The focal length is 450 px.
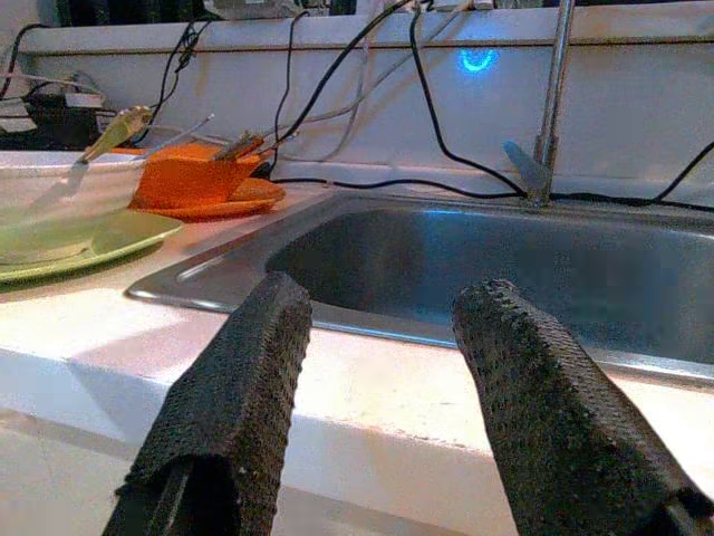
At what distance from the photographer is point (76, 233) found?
29.4cm

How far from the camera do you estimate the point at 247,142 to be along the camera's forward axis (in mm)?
437

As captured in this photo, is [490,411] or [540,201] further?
[540,201]

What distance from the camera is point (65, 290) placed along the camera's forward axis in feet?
0.891

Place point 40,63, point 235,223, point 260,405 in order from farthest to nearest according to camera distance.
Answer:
point 40,63, point 235,223, point 260,405

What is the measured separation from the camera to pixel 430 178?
64.6cm

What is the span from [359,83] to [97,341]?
0.523 m

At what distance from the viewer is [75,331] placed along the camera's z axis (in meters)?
0.225

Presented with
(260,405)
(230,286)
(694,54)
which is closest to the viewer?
(260,405)

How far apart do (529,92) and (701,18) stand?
18.5 cm

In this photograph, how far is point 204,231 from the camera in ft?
1.388

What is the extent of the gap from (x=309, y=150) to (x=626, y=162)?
1.446 feet

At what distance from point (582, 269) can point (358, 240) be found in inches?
10.67

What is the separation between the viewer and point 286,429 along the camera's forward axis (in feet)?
0.264

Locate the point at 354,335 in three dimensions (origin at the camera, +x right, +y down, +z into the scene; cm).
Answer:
(-0.1, 3.5, 21.9)

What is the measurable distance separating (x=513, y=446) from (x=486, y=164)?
592 millimetres

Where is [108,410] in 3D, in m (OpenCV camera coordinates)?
(-0.105, 0.063, 0.191)

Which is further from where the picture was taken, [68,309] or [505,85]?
[505,85]

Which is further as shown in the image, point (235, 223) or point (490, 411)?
point (235, 223)

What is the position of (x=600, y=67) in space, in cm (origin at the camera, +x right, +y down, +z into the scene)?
(30.3, -24.2, 54.8)

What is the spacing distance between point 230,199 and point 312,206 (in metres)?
0.098

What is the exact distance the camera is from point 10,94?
2.651 ft

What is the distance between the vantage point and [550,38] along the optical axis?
0.542m
